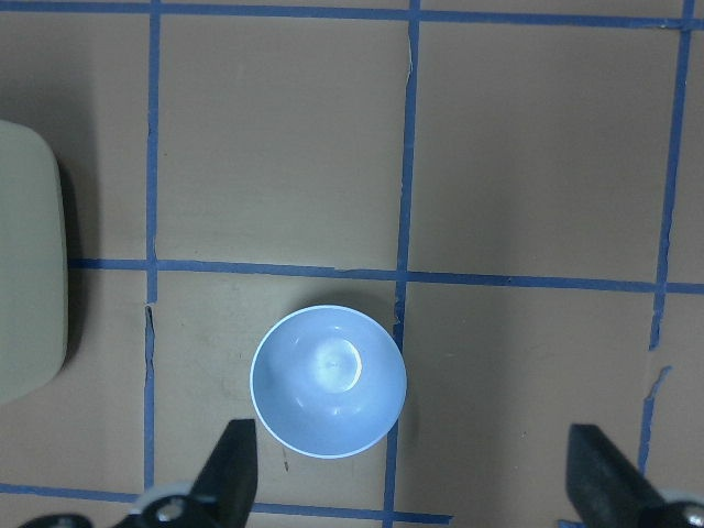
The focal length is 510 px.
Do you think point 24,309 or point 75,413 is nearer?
point 24,309

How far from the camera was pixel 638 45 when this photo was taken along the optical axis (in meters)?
0.454

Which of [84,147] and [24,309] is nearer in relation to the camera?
[24,309]

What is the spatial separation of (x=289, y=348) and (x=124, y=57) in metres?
0.315

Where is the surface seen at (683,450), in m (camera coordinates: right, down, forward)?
(0.314, 0.176, 0.484)

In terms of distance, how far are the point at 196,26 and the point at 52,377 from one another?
1.185ft

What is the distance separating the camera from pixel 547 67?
18.12 inches

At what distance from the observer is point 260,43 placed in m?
0.472

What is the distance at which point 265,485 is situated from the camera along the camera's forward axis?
51.5cm

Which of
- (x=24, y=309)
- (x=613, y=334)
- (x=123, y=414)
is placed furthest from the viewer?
(x=123, y=414)

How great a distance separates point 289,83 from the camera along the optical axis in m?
0.474

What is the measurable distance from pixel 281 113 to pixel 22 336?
0.299m

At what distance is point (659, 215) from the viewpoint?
0.465 m

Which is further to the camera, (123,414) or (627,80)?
(123,414)

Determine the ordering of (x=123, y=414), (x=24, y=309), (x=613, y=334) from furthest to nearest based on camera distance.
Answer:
1. (x=123, y=414)
2. (x=613, y=334)
3. (x=24, y=309)

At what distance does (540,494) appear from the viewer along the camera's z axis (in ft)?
1.629

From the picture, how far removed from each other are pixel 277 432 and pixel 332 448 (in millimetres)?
51

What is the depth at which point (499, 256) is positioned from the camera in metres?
0.478

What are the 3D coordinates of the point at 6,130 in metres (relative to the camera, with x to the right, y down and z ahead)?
(-0.293, -0.114, 0.427)

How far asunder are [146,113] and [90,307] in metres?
0.197

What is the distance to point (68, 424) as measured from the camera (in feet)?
1.697

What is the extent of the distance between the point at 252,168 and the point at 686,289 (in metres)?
0.420

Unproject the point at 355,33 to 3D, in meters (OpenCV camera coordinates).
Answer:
(0.001, -0.213, 0.467)
